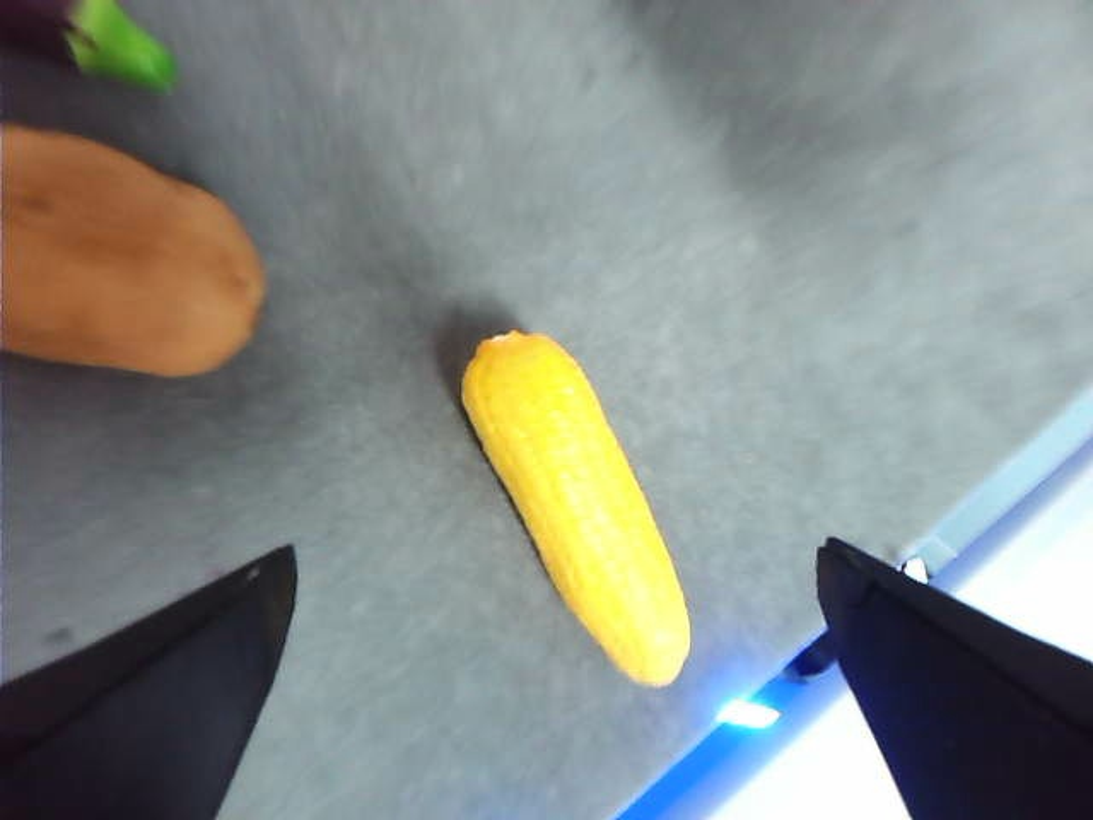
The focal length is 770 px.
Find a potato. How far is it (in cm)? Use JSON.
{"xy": [120, 257], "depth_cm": 19.8}
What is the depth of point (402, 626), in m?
0.26
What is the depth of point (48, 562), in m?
0.23
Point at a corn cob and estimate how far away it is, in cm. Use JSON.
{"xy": [572, 503], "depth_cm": 25.5}
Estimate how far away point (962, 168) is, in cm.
42.0
